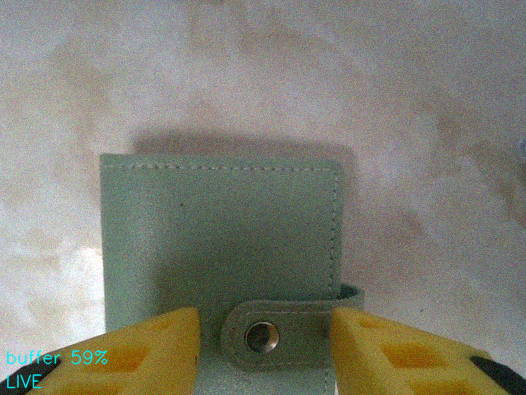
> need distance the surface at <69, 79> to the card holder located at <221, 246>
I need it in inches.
3.1 in
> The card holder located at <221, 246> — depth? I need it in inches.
3.7 in
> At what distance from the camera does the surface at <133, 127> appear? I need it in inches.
4.4 in
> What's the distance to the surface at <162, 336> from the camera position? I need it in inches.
2.9 in
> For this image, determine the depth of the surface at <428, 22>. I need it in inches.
4.4 in
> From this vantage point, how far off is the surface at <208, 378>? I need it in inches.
3.8 in
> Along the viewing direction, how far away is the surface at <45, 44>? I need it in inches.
4.3 in
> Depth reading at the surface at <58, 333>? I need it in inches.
4.6 in
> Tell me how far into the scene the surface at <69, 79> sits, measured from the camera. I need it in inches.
4.3 in
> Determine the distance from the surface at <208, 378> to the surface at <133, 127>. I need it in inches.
3.3 in
